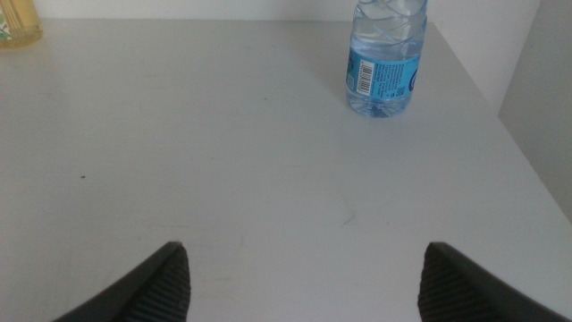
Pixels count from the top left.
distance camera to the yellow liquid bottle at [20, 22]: 482 mm
